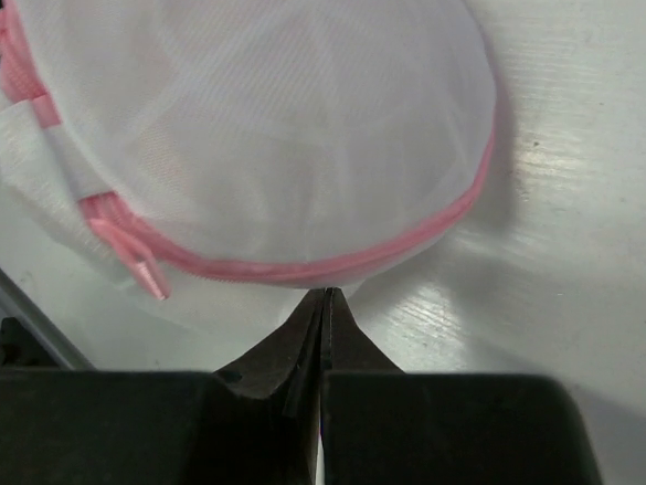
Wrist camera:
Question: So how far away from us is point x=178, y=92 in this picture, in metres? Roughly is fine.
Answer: Approximately 0.12m.

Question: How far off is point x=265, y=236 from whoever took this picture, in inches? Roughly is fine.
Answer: I'd say 5in.

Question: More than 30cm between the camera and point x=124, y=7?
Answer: no

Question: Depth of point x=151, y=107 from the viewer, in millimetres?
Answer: Roughly 119mm from the viewpoint.

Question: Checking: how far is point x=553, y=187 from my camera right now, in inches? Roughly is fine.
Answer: Looks like 6in.

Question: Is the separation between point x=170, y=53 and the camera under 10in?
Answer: yes

